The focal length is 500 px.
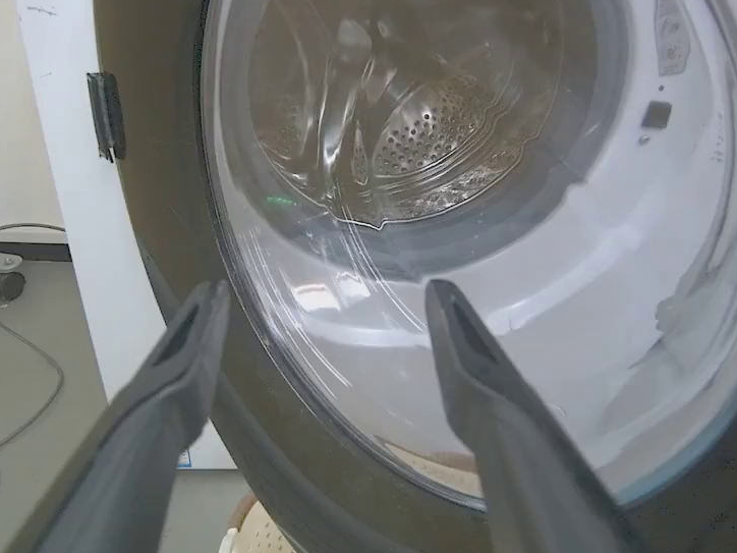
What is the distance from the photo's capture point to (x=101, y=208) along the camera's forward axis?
0.405 metres

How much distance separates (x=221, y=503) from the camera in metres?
0.596

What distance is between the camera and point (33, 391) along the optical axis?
2.348ft

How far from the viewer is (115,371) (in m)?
0.511

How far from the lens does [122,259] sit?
0.437 m

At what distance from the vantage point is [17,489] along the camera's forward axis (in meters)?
0.587

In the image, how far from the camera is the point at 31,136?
2.796 feet

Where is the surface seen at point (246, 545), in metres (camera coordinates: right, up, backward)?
(-0.111, -0.242, -0.440)

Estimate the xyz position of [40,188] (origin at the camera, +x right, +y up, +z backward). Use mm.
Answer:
(-638, 170, -907)

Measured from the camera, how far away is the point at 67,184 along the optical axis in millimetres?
391

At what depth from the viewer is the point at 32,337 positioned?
811 mm
